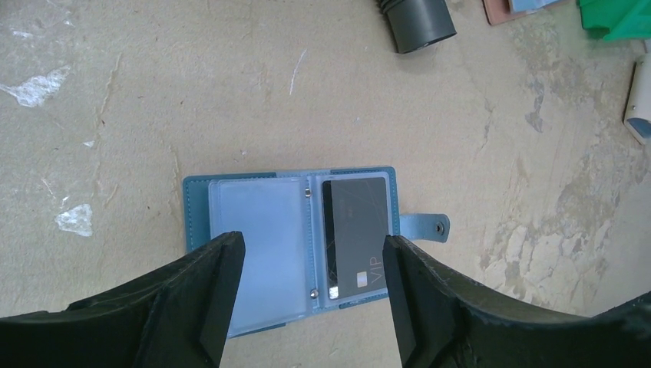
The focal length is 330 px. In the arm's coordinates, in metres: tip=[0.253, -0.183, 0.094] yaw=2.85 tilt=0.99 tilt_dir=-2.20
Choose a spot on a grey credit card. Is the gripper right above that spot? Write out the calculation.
Grey credit card: at (355, 211)
Spot straight below the gripper: (267, 230)
Offset right in the picture: about 0.067 m
Offset up in the picture: about 0.012 m
Picture right, in the arm's axes = (cos(yaw), sin(yaw)) = (cos(2.85), sin(2.85)) = (-0.958, 0.287)
Picture up, in the arm's axes = (-sin(yaw), cos(yaw)) = (-0.287, -0.958)
Move = offset right * picture right + offset up * picture up = 0.067 * (-0.958, 0.287) + 0.012 * (-0.287, -0.958) = (-0.068, 0.008) m
Goal = tip + move = (0.253, -0.183) + (-0.068, 0.008) = (0.185, -0.175) m
Distance to move = sqrt((-0.068)^2 + 0.008^2) = 0.068 m
Lined up (within 0.02 m)? 0.068 >= 0.02, so no
